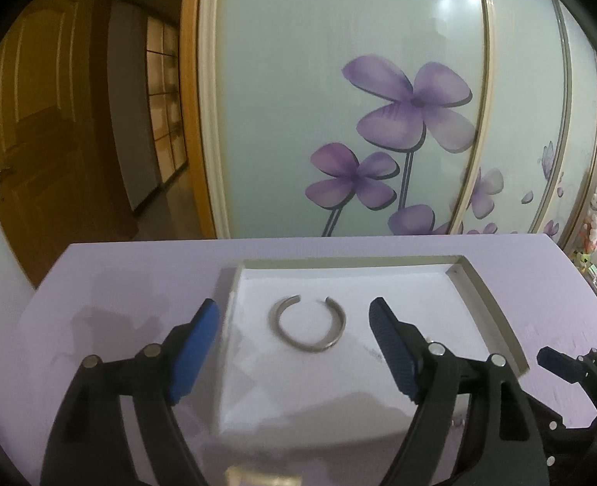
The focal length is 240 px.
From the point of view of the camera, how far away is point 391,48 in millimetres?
415

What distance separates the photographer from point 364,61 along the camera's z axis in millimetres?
441

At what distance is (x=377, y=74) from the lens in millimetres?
462

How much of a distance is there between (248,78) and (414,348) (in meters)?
0.593

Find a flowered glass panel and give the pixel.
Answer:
[373,105]

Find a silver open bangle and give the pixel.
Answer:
(300, 344)

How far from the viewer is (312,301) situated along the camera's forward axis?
0.244m

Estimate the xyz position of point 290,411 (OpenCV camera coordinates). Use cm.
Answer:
(-0.6, 13.2, 15.2)

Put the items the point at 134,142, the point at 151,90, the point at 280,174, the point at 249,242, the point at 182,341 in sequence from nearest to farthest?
the point at 182,341 < the point at 249,242 < the point at 280,174 < the point at 134,142 < the point at 151,90

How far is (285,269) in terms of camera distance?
26.5 centimetres

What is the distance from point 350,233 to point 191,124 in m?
0.567

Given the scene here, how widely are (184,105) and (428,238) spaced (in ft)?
1.934

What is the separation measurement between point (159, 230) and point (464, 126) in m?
2.026

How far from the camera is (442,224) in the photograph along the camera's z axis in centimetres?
76.3

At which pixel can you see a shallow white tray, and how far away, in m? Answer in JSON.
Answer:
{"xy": [412, 299], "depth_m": 0.248}

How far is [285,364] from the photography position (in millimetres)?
187

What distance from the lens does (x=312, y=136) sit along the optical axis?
0.559m

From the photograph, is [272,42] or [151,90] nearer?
[272,42]

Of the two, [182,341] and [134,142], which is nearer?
[182,341]

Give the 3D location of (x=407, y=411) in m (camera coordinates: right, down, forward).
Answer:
(0.092, 0.141, 0.147)
